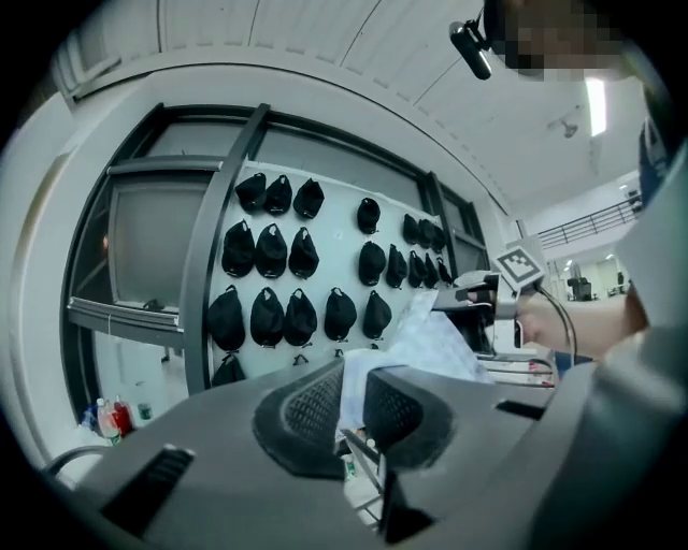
The spot at (321, 154) and the spot at (259, 360) differ in depth, and the closer of them is the spot at (259, 360).
The spot at (382, 159) lies at roughly 131.6 cm from the camera.
The z-distance from the camera to the spot at (441, 278) is 122.3 cm.
By my estimate, the spot at (321, 320) is 78.3 cm from the camera.
